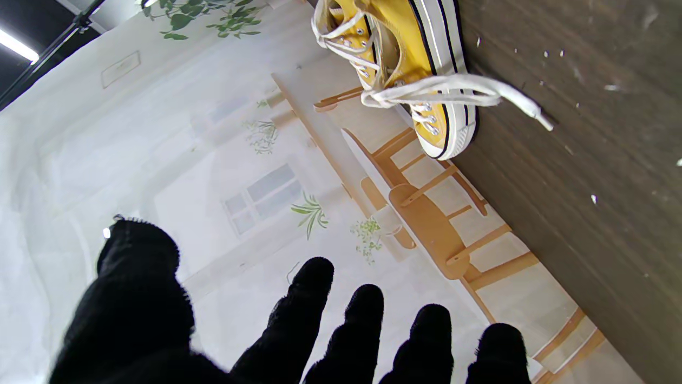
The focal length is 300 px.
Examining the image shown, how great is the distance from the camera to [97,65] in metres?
0.75

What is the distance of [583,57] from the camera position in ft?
0.61

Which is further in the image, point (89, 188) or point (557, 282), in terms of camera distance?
point (89, 188)

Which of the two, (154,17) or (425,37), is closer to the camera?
(425,37)

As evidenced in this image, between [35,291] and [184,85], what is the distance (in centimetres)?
53.5

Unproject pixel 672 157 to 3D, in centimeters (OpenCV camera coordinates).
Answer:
(18.6, -1.9, 17.1)

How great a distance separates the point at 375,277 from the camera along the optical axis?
45.2cm

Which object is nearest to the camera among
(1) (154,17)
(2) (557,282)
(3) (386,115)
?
(2) (557,282)

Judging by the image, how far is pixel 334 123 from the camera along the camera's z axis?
0.55 metres

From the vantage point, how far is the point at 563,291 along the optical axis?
1.212 ft

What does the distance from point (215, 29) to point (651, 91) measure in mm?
795

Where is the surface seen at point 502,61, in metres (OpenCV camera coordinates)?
(0.133, -0.108, 0.255)

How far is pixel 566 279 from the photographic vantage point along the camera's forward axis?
13.89 inches

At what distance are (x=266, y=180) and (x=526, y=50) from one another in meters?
0.43

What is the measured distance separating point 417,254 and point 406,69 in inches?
10.47

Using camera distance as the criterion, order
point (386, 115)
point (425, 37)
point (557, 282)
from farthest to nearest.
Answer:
point (386, 115) → point (557, 282) → point (425, 37)

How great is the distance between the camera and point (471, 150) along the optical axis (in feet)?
1.31

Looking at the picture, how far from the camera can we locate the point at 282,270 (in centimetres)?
49.1

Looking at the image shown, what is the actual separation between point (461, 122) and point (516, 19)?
0.11 m

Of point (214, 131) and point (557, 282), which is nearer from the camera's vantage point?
point (557, 282)

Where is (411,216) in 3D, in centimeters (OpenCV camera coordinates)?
(10.7, 3.9, 45.8)

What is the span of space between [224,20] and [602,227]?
812 millimetres

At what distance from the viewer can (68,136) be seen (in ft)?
2.25
